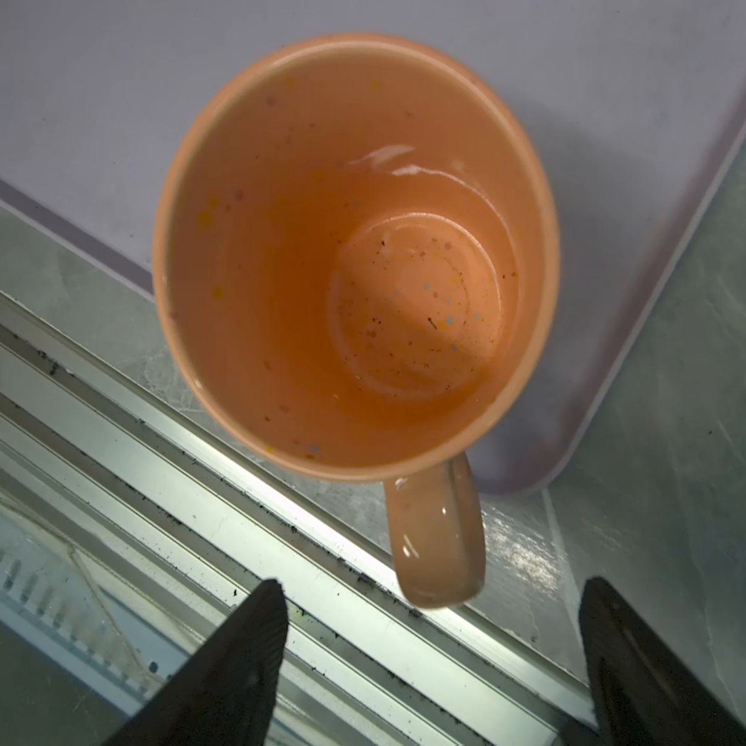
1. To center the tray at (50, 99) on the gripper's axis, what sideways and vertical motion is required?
Left: 0.183 m, then up: 0.102 m.
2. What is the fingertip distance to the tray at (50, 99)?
0.273 m.
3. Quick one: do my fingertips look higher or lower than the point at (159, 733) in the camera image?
Higher.
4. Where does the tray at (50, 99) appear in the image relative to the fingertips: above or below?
Above.
